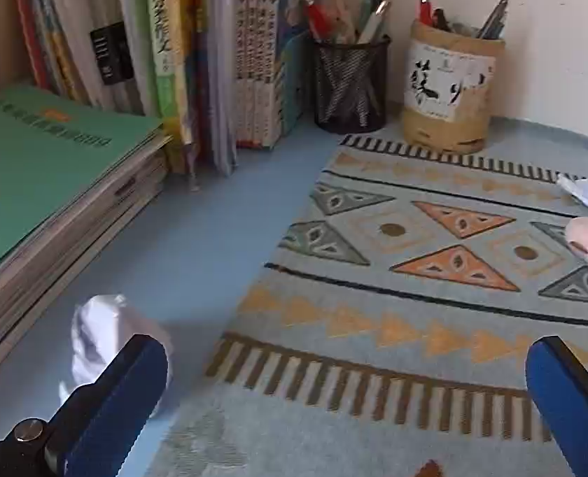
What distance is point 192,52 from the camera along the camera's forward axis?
0.301m

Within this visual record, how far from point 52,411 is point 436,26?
1.384ft

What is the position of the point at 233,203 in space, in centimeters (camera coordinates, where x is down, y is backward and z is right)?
(-2.7, -33.3, -4.7)

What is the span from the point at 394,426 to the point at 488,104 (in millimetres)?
326

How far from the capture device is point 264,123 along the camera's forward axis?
1.265 feet

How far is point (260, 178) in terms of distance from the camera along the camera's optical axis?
36.5 cm

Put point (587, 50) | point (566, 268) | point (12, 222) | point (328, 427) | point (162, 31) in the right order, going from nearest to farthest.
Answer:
point (328, 427)
point (12, 222)
point (566, 268)
point (162, 31)
point (587, 50)

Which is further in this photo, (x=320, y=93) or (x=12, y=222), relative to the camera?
(x=320, y=93)

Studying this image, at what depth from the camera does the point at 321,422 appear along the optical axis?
7.27 inches

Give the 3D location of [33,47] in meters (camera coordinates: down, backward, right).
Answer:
(-0.180, -0.336, -0.263)

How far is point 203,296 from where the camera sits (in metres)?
0.251

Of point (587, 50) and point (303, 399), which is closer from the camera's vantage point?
point (303, 399)

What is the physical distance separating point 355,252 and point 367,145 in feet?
0.544

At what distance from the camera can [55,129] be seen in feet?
0.990

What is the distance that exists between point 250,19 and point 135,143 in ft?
0.464

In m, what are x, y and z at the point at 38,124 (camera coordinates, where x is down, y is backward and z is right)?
(-0.090, -0.305, -0.216)

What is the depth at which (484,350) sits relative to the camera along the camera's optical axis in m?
0.213

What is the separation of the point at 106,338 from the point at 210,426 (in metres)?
0.061

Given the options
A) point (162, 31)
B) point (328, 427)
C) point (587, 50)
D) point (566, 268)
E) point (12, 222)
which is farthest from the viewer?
point (587, 50)

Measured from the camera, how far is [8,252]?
0.202 meters

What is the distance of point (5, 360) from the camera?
20.4 centimetres

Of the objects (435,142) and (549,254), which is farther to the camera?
(435,142)

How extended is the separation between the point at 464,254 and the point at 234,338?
164mm
